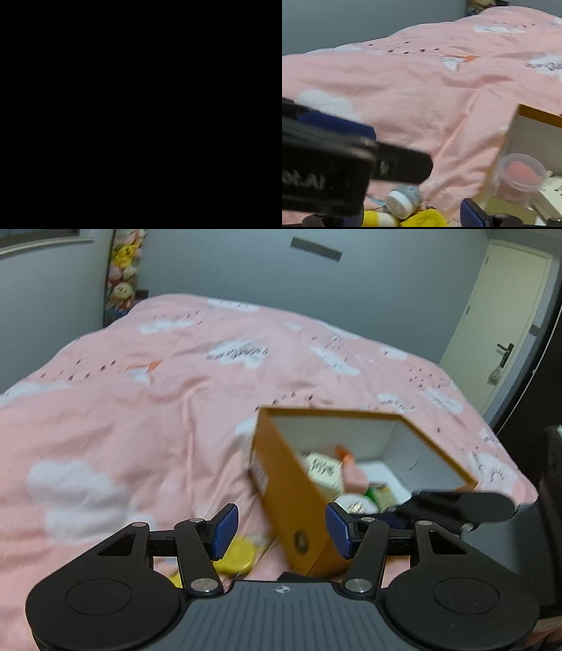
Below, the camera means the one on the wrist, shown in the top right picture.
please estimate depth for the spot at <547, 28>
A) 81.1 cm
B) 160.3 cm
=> A)
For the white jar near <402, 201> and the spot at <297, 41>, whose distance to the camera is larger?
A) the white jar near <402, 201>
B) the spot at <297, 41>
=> B)
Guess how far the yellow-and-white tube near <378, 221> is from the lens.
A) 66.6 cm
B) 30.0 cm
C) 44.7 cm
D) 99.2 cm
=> B)
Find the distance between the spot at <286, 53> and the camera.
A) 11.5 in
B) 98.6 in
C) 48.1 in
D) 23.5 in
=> C)
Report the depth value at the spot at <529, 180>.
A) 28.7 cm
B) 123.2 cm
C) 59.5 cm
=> A)
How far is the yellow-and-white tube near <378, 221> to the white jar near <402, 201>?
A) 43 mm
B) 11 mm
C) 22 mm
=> A)
